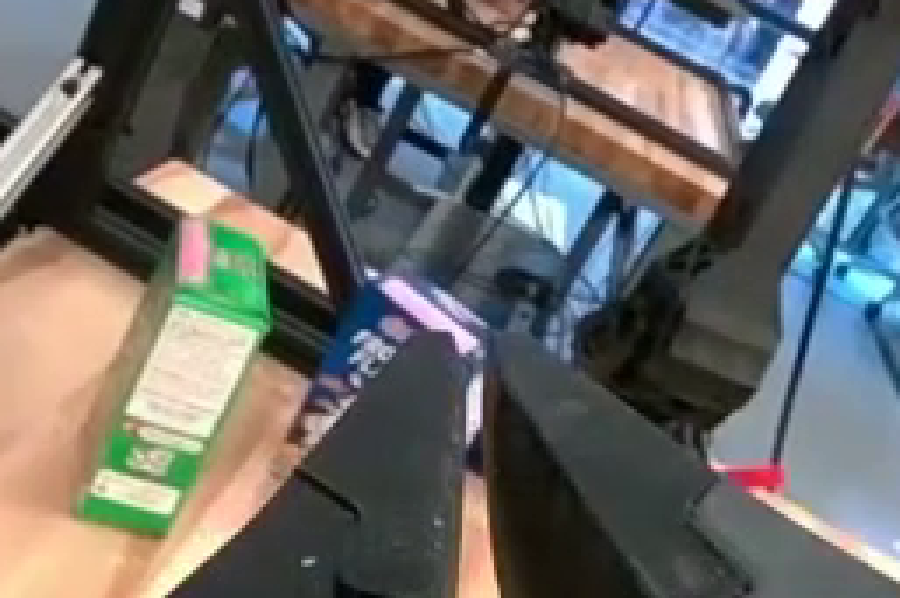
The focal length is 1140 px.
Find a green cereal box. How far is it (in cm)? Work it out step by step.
Location: (201, 316)
Opposite edges: (108, 524), (243, 232)
Span in pixels = √((243 − 108)² + (524 − 232)²) = 322 px
Physical span ≈ 13.9 cm
Depth = focal length × physical span ÷ span in pixels = 1140 × 13.9 ÷ 322 = 49.2 cm
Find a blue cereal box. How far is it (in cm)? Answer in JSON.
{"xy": [372, 323], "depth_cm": 54.9}
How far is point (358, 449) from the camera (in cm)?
7.9
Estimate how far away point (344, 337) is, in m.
0.557
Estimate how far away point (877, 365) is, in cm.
409.5
